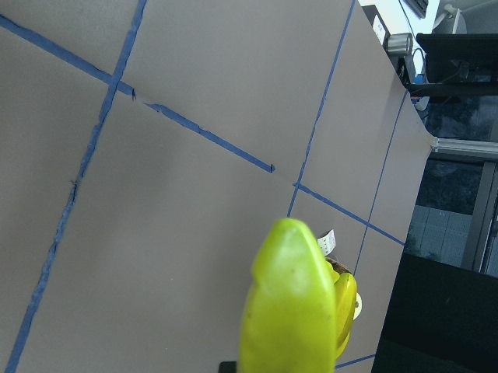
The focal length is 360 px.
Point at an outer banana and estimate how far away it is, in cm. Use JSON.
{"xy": [289, 329], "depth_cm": 13.6}
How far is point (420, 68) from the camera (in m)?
1.143
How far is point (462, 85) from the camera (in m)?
1.073
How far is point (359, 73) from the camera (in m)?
0.796
